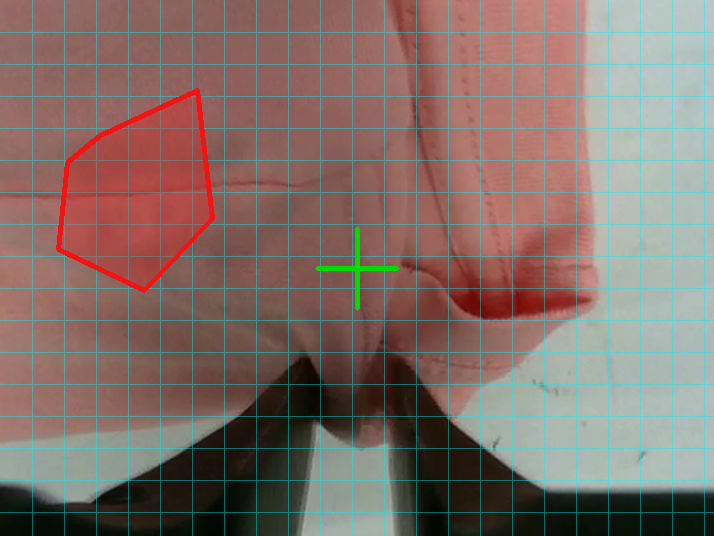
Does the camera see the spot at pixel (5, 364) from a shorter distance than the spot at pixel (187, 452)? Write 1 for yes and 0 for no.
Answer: 0
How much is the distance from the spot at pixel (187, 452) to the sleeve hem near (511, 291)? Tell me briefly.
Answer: Approximately 6.9 centimetres.
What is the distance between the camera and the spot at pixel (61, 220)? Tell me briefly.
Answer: The depth is 11.3 centimetres.
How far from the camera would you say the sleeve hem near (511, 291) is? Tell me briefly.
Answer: The depth is 12.8 centimetres.
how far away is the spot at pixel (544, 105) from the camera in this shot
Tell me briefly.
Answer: Estimated at 10.9 centimetres.
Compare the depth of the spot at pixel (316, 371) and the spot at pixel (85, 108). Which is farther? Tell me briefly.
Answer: The spot at pixel (316, 371) is further away.
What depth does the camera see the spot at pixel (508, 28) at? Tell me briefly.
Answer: It's roughly 10.1 centimetres from the lens.
